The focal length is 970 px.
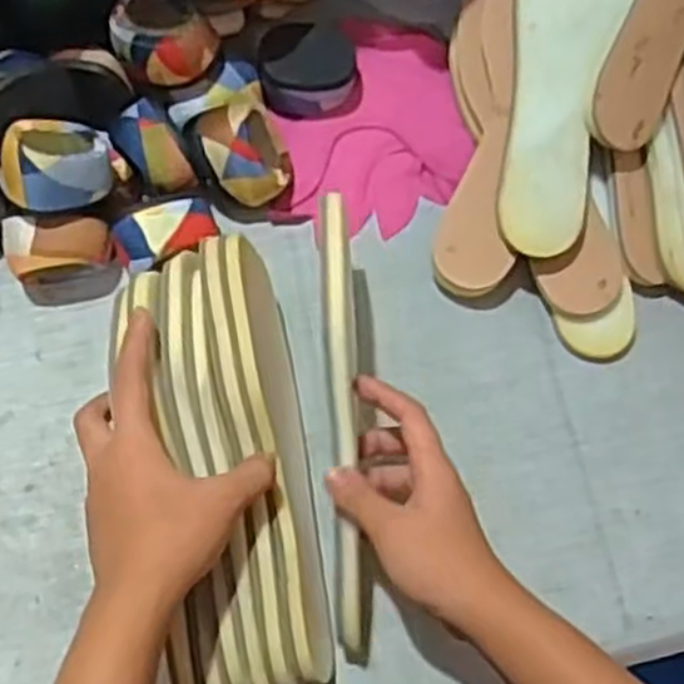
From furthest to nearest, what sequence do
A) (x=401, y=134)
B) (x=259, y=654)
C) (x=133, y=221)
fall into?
(x=401, y=134) > (x=133, y=221) > (x=259, y=654)

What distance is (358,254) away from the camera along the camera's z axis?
0.615 metres

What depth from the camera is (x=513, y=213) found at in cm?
59.2

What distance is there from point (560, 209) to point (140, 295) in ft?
0.833

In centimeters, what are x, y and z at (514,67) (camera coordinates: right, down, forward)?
(10.6, -16.8, 60.7)

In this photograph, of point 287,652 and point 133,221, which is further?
point 133,221

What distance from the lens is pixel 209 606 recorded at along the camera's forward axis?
49.2 cm

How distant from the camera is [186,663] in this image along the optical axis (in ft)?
1.598

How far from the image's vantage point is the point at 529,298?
2.041 feet

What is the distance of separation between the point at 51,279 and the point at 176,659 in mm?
253

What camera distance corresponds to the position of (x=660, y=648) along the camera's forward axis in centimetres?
55.4

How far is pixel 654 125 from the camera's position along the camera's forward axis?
0.607 m

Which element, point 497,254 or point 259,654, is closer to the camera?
point 259,654

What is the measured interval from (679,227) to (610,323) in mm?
72

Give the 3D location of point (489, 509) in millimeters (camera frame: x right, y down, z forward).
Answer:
(89, 101, 576)

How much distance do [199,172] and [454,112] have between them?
0.571 ft

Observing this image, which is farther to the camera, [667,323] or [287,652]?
[667,323]

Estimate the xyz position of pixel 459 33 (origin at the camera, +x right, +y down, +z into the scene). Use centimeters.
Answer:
(7.6, -20.0, 64.6)

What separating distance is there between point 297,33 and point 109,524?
13.70 inches

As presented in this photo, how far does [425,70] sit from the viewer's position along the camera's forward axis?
0.663 m

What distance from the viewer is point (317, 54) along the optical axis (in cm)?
63.2

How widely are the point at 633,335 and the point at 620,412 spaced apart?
50 millimetres

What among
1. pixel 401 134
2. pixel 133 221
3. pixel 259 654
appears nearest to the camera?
pixel 259 654
